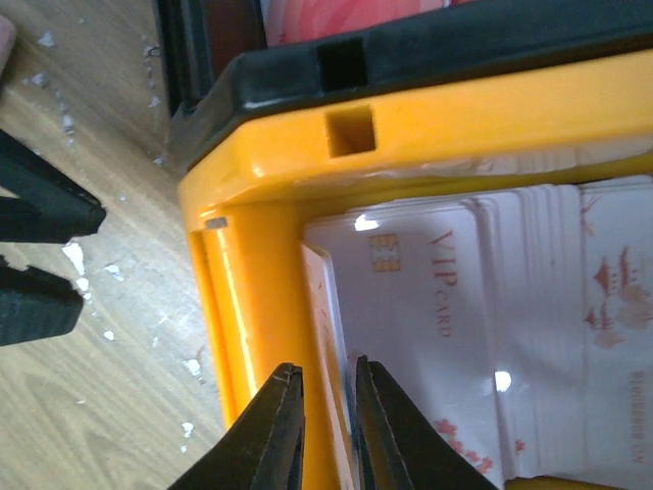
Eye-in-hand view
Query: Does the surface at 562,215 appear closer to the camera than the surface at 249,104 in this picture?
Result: no
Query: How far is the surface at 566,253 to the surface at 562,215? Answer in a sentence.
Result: It's about 0.011 m.
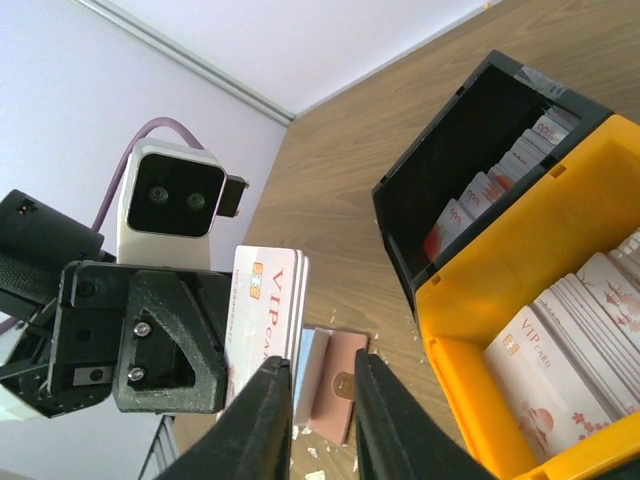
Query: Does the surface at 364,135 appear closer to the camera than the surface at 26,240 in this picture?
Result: no
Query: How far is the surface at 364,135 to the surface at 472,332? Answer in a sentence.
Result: It's about 0.372 m.
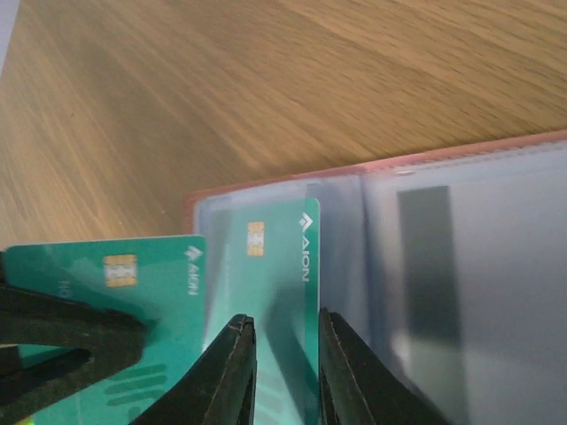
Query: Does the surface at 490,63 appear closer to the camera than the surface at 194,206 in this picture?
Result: yes
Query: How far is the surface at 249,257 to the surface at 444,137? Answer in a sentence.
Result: It's about 0.068 m.
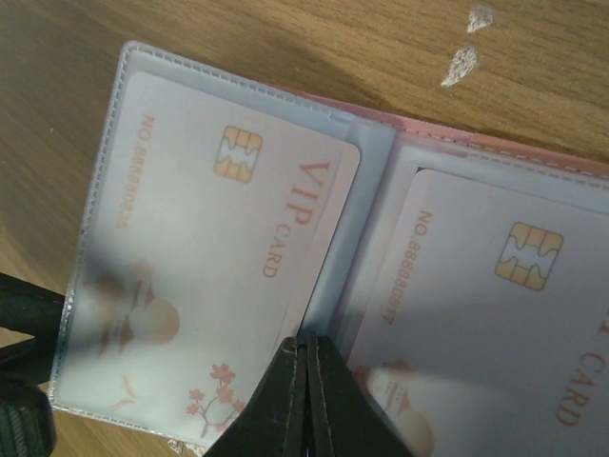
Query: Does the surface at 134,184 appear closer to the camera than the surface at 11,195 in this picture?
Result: yes
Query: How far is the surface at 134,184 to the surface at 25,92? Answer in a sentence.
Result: It's about 0.120 m.
